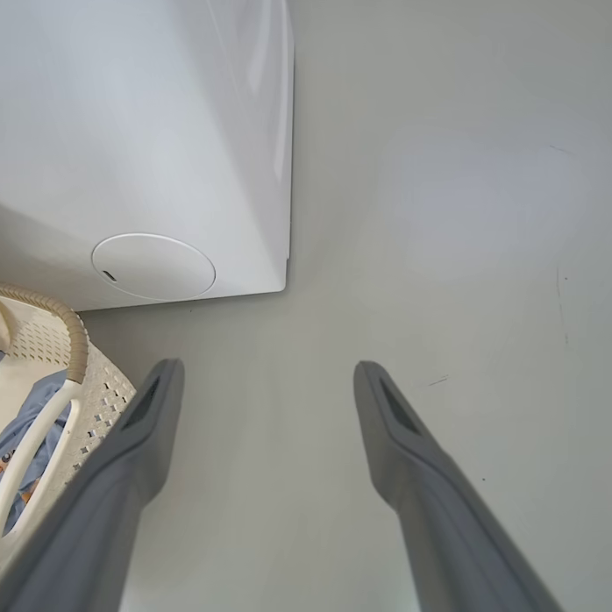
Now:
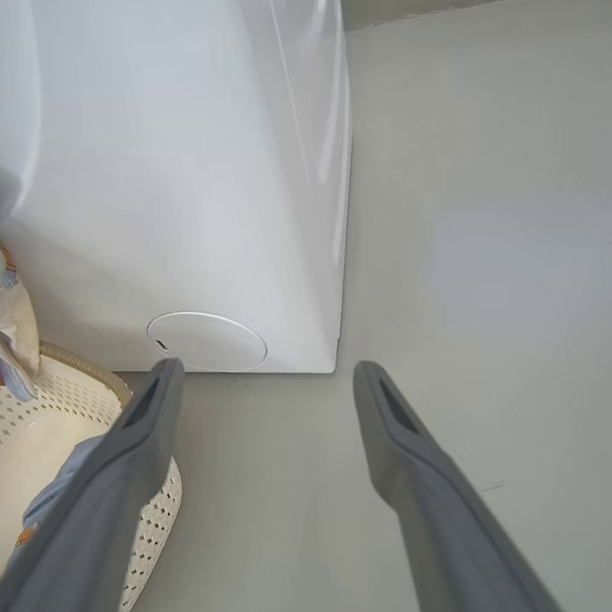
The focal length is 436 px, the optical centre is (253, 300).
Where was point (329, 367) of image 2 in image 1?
[279, 286]
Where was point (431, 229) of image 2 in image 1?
[375, 147]
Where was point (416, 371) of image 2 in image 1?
[363, 283]
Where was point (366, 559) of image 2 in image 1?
[322, 456]
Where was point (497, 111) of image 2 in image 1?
[438, 27]
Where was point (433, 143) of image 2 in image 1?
[376, 63]
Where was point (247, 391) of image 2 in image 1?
[203, 318]
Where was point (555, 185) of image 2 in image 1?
[493, 96]
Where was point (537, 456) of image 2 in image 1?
[475, 348]
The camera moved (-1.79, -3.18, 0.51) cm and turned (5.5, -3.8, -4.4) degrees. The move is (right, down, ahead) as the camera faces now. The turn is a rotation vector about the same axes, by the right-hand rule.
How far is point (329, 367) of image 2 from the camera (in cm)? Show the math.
Match in image 1: (279, 286)
Lens distortion: small
With the camera's turn undone = (279, 286) rotated by (-5.5, 3.8, 4.4) degrees = (308, 331)
Disparity in y = 331 - 367 = -36 px
Pixels from centre = 331 - 300 = 31 px
Depth = (focal length × move down - pixels from centre × move ahead) / disparity = (436 × (-3.18) - 31 × 0.51) / (-36) = (-1386.48 - 15.81) / (-36) = -1402.29 / (-36) = 39.0 cm
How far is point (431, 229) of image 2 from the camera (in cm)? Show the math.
Match in image 1: (375, 147)
Lens distortion: small
With the camera's turn undone = (375, 147) rotated by (-5.5, 3.8, 4.4) degrees = (413, 201)
Disparity in y = 201 - 229 = -28 px
Pixels from centre = 201 - 300 = -99 px
Depth = (focal length × move down - pixels from centre × move ahead) / disparity = (436 × (-3.18) - (-99) × 0.51) / (-28) = (-1386.48 - (-50.49)) / (-28) = -1335.99 / (-28) = 47.7 cm
